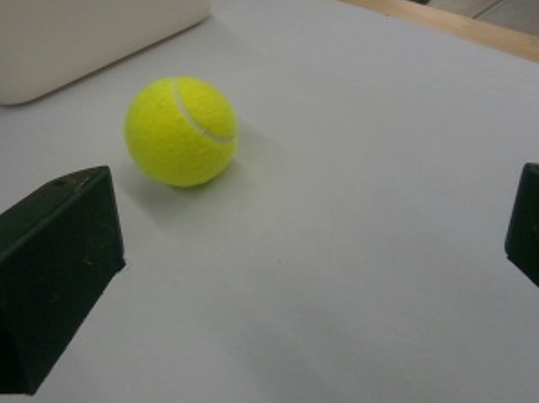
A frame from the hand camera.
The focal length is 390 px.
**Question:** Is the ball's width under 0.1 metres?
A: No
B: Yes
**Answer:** B

